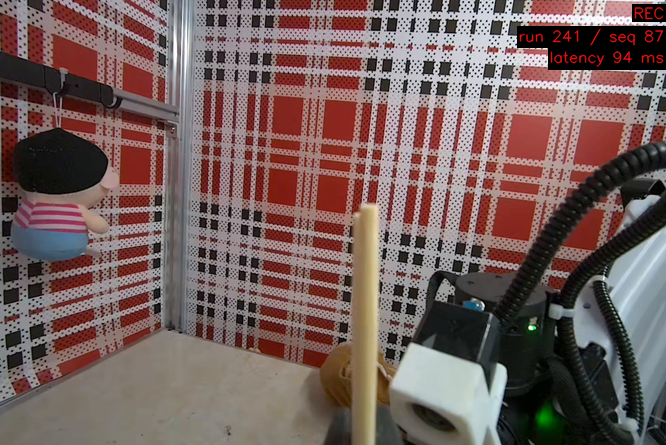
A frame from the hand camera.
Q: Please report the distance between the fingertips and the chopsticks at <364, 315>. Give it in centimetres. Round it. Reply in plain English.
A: Straight-line range from the fingertips to the chopsticks at <364, 315>: 4cm.
